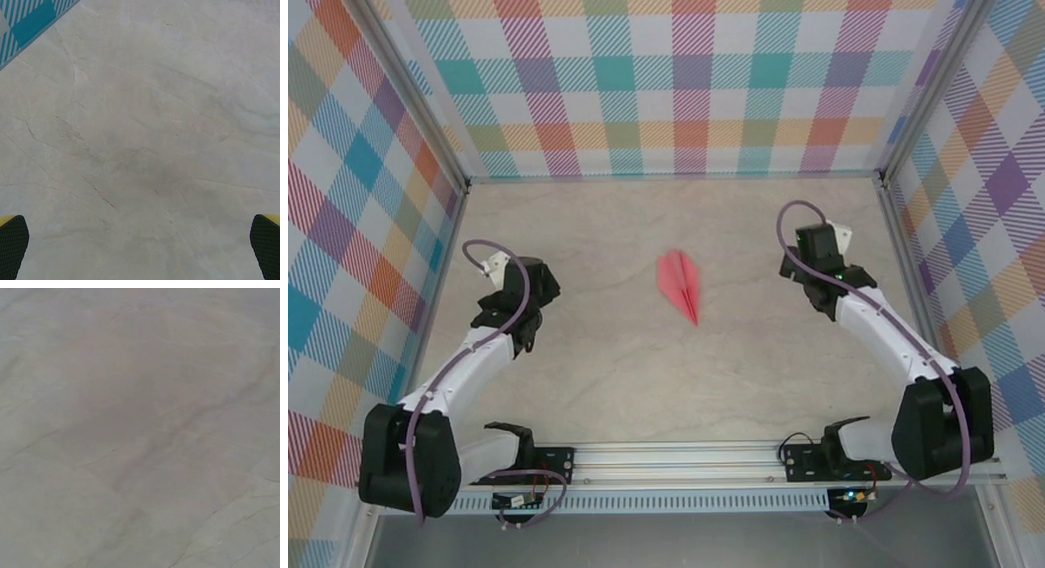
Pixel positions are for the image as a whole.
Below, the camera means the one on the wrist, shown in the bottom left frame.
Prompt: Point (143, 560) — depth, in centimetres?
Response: 20.8 cm

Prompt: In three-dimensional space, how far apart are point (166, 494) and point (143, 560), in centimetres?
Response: 4.4 cm

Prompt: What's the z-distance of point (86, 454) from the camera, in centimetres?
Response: 22.7 cm

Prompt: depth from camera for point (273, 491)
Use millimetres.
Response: 225 mm

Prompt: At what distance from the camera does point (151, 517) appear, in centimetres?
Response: 21.6 cm

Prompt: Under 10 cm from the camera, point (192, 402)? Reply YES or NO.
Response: NO

